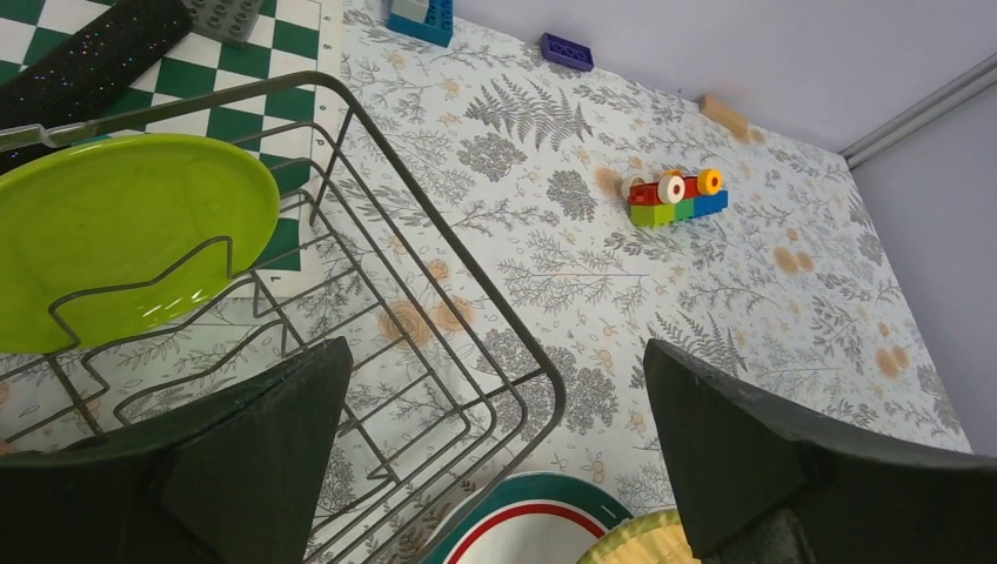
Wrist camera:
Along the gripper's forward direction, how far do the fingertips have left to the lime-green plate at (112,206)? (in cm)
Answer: 8.6 cm
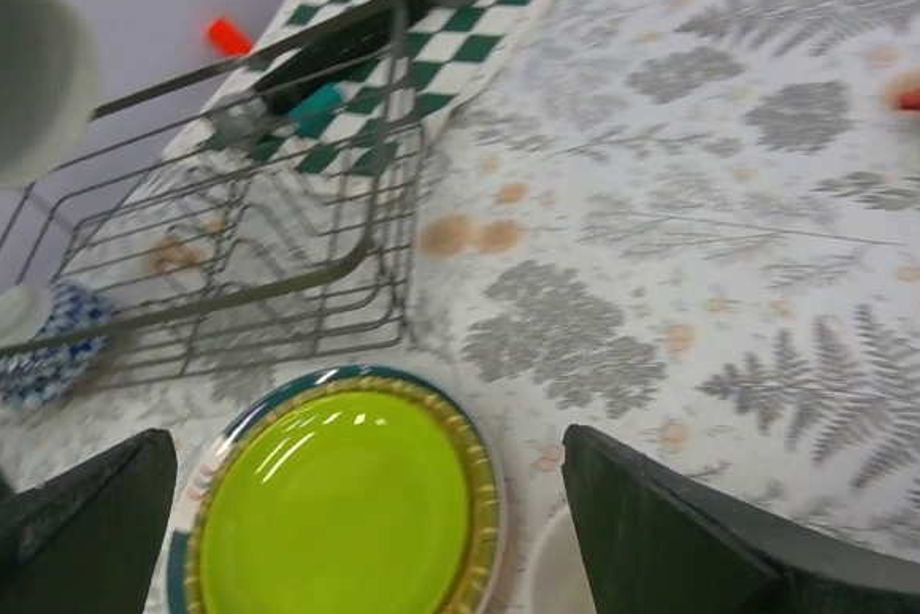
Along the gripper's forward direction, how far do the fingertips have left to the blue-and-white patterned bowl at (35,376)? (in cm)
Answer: 23.9 cm
